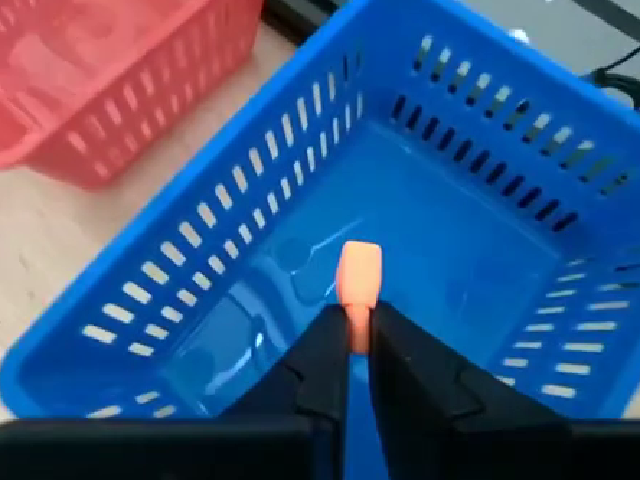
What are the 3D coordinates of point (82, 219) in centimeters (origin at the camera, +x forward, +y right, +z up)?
(17.3, -8.9, 0.8)

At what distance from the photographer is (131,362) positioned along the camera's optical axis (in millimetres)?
140

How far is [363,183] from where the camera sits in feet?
0.575

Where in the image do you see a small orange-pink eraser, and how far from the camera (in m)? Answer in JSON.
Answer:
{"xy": [359, 274], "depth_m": 0.107}

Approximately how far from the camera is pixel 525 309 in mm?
164

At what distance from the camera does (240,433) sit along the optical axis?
3.4 cm

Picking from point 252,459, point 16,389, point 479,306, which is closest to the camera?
point 252,459

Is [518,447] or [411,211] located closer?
[518,447]

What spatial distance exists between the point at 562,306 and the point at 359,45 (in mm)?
104

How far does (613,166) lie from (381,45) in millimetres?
78

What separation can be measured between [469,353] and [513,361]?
1.4cm

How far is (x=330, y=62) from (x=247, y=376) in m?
0.103

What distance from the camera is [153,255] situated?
0.395 ft

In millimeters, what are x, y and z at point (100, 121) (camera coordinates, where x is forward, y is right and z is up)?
(135, -64, 35)

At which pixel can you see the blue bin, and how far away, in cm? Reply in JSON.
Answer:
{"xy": [277, 339], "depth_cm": 15.9}

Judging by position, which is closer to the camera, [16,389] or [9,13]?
[16,389]

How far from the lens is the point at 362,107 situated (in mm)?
172

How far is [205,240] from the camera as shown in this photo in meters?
0.137

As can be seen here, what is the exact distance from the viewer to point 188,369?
0.156 metres
